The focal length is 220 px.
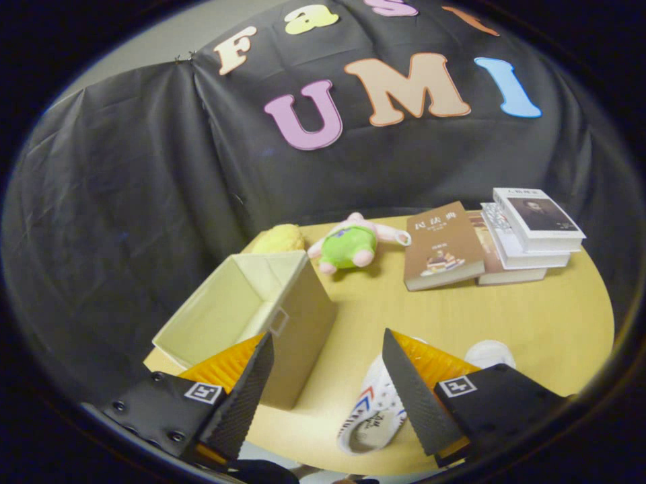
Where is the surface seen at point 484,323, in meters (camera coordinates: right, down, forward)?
(0.277, 0.157, 0.280)

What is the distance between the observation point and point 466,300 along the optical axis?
0.334m

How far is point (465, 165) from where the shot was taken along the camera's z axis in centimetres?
60.5

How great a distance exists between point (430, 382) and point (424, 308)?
330mm

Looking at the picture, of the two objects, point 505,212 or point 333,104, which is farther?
point 333,104

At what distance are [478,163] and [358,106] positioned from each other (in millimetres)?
477

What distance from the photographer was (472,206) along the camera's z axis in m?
0.670

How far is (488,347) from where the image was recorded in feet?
0.690

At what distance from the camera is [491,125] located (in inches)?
18.36

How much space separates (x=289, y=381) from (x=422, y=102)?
908 millimetres

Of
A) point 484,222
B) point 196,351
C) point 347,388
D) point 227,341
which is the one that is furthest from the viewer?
point 484,222

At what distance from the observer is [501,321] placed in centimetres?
26.3

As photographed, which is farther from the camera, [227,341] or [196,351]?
[227,341]

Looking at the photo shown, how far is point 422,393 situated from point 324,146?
879mm

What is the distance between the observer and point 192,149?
2.613 ft

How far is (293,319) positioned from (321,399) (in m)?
0.165

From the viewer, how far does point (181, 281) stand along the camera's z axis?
77.2cm

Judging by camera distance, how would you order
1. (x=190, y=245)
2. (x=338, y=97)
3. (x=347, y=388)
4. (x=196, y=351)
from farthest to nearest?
(x=190, y=245) → (x=338, y=97) → (x=196, y=351) → (x=347, y=388)

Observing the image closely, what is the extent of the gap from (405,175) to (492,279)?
0.538 metres

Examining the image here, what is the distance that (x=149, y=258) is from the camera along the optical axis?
0.650 m

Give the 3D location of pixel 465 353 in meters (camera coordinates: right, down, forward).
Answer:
(0.225, 0.201, 0.252)

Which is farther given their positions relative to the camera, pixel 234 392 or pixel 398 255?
pixel 398 255

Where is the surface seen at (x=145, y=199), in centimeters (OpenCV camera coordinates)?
(-68.4, -19.4, 63.0)
